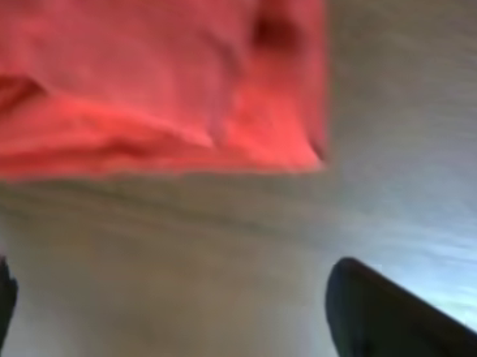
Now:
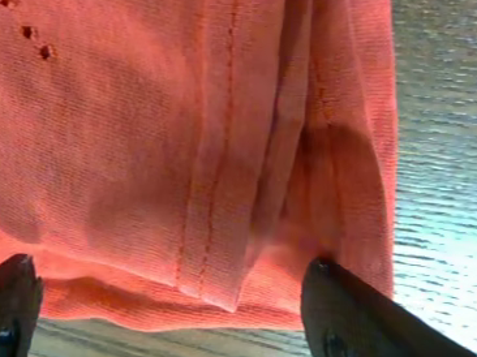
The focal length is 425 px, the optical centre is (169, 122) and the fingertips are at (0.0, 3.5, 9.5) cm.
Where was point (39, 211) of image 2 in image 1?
[85, 76]
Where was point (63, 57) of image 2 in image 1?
out of view
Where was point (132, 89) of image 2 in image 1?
out of view
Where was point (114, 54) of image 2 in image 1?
out of view
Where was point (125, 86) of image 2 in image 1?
out of view
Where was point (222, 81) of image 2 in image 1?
out of view
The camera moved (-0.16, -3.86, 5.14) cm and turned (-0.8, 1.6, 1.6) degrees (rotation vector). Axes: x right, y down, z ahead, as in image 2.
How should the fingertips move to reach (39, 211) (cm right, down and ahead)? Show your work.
In image 1: (85, 76)
Lens distortion: small
Corrected for the turn = (85, 76) rotated by (0.8, -1.6, -1.6) degrees = (71, 72)
Shift in y = 72 - 211 = -139 px
Pixels from centre = 72 - 122 = -50 px
Depth = (focal length · move down - pixels from centre · move ahead) / shift = (425 · (-3.86) - (-50) · 5.14) / (-139) = (-1640.5 - (-257)) / (-139) = -1383.5 / (-139) = 10.0 cm
Right of the camera = (x - centre x) · depth / focal length = (39 - 169) · 10.0 / 425 = -3.1 cm
Down from the camera = (y - centre y) · depth / focal length = (211 - 122) · 10.0 / 425 = 2.1 cm
From the fingertips = (right, down, depth) - fingertips = (-3.1, 2.1, 10.0) - (0.0, 3.5, 9.5) = (-3.1, -1.4, 0.5) cm
Between the fingers? maybe
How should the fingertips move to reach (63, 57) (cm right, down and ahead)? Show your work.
In image 1: out of view, so can't triangulate
Depth ≈ 9.7 cm
Right of the camera = (x - centre x) · depth / focal length = (63 - 169) · 9.7 / 425 = -2.4 cm
Down from the camera = (y - centre y) · depth / focal length = (57 - 122) · 9.7 / 425 = -1.5 cm
From the fingertips = (right, down, depth) - fingertips = (-2.4, -1.5, 9.7) - (0.0, 3.5, 9.5) = (-2.4, -5.0, 0.2) cm
Between the fingers? no
